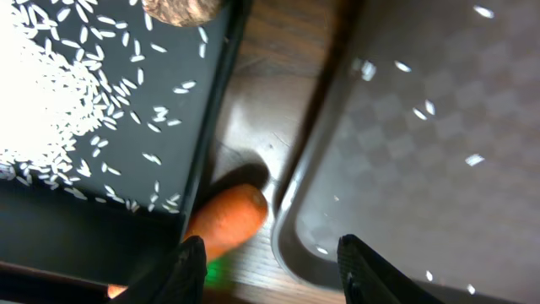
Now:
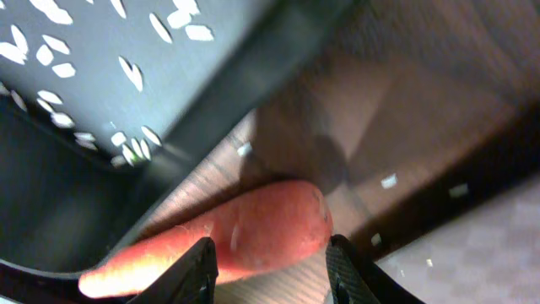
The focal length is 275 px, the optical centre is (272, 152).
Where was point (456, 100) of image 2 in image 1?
[273, 89]
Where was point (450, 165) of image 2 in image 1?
[300, 127]
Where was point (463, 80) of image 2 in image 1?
[268, 77]
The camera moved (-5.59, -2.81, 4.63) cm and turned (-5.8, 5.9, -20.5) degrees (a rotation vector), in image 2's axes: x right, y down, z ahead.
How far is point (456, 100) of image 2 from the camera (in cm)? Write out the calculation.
Match in image 1: (273, 89)
Lens distortion: small
Corrected for the turn = (273, 89) rotated by (5.8, -5.9, 20.5) degrees = (273, 59)
Disparity in x = 273 − 456 = -183 px
Pixels from centre = 273 − 272 = 1 px
Depth = (focal length × move right − pixels from centre × move ahead) / disparity = (275 × (-5.59) − 1 × 4.63) / (-183) = (-1537.25 − 4.63) / (-183) = -1541.88 / (-183) = 8.4 cm
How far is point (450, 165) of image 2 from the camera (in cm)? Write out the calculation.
Match in image 1: (300, 127)
Lens distortion: small
Corrected for the turn = (300, 127) rotated by (5.8, -5.9, 20.5) degrees = (284, 106)
Disparity in x = 284 − 450 = -166 px
Pixels from centre = 284 − 272 = 12 px
Depth = (focal length × move right − pixels from centre × move ahead) / disparity = (275 × (-5.59) − 12 × 4.63) / (-166) = (-1537.25 − 55.56) / (-166) = -1592.81 / (-166) = 9.6 cm
